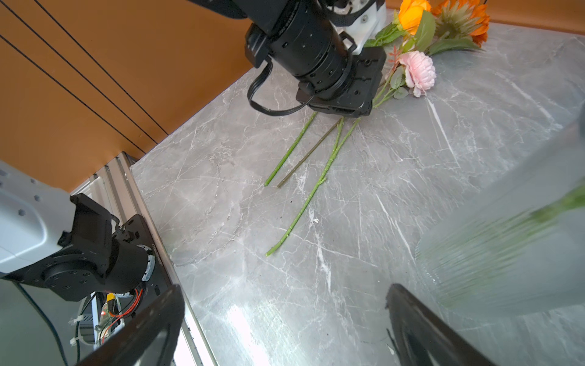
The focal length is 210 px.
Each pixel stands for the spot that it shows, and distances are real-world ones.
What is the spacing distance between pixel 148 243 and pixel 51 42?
367 millimetres

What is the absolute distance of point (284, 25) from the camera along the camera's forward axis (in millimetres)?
161

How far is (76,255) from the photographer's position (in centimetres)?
21.4

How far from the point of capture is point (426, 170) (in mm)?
289

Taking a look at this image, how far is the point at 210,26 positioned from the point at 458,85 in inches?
20.93

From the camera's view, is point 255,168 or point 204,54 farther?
point 204,54

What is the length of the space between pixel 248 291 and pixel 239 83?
45.2cm

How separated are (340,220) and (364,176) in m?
0.07

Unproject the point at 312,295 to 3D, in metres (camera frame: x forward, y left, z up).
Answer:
(0.248, -0.033, -0.135)

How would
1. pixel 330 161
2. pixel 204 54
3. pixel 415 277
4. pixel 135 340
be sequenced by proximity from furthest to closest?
pixel 204 54
pixel 330 161
pixel 415 277
pixel 135 340

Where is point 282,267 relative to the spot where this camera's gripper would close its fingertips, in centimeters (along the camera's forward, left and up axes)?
(17.9, 0.3, -6.3)

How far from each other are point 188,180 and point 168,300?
13.68 inches

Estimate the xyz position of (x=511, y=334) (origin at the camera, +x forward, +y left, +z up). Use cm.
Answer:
(19.1, -21.0, -13.7)

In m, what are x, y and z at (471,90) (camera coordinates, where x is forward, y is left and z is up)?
(0.337, -0.305, 0.132)

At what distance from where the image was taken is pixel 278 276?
269 mm

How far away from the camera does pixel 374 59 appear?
8.66 inches

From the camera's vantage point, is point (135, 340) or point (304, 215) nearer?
point (135, 340)

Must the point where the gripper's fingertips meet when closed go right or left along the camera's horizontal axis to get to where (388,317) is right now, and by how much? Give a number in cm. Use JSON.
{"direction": "right", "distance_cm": 11.1}

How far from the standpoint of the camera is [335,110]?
9.97 inches

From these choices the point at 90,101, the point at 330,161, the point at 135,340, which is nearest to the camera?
the point at 135,340

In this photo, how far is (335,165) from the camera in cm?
33.1

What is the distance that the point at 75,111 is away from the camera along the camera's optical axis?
417 millimetres

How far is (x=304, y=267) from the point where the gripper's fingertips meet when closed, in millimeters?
184

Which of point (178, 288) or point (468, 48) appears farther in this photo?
point (468, 48)

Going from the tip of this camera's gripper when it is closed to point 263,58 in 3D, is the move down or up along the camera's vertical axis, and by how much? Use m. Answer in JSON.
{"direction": "up", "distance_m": 0.147}

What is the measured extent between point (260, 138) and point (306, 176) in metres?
0.13

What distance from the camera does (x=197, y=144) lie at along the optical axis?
0.45 metres
